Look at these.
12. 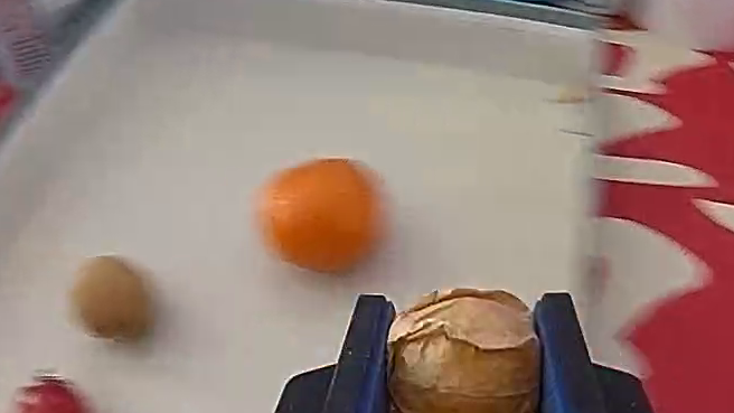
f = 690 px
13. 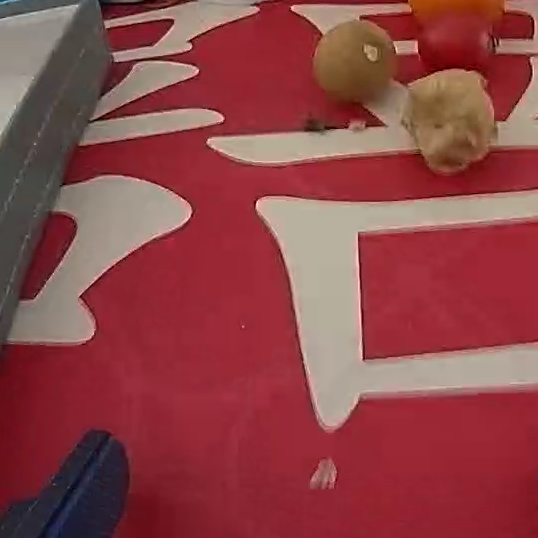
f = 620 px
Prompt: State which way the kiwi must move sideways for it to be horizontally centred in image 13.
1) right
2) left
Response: 2)

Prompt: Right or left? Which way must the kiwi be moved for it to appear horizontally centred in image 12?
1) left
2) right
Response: 2)

